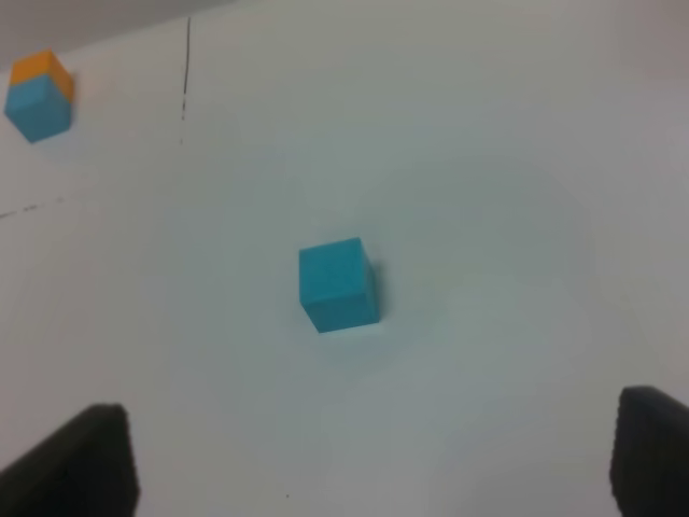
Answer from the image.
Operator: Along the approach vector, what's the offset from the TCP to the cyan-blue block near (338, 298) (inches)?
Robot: roughly 9.0 in
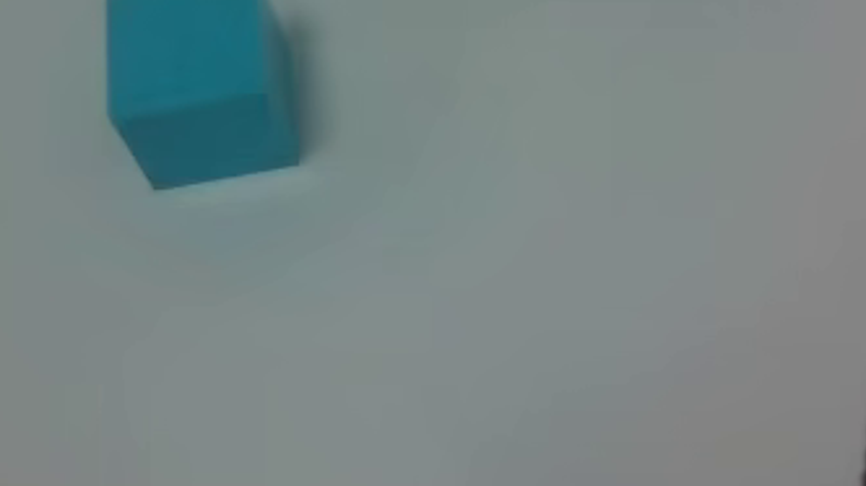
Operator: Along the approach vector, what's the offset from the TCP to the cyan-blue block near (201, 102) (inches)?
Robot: roughly 9.0 in
